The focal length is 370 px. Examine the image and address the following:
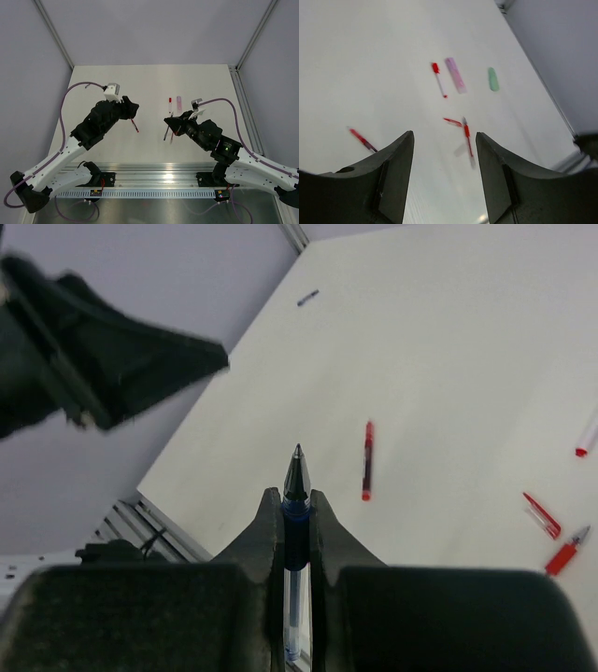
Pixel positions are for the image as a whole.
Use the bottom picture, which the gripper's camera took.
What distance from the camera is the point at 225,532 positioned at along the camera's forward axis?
0.554m

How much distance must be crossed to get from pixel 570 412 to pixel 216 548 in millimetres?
480

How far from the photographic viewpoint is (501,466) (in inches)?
15.22

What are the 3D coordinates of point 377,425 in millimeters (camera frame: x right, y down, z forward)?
(101, -37, 501)

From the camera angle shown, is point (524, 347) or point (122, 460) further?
point (122, 460)

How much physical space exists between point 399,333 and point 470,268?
0.476ft

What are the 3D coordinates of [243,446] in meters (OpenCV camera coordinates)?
(-0.100, -0.009, 0.629)

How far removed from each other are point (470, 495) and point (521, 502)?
0.048 metres

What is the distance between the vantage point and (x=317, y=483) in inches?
19.87

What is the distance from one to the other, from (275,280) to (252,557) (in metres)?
0.907

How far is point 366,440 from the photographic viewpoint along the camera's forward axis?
48.9cm

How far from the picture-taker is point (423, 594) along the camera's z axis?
33mm

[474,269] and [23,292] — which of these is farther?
[474,269]

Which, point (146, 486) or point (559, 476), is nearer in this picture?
point (559, 476)

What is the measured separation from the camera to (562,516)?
335 millimetres

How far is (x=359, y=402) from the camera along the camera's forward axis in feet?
1.766

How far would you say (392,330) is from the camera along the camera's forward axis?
57.5 centimetres
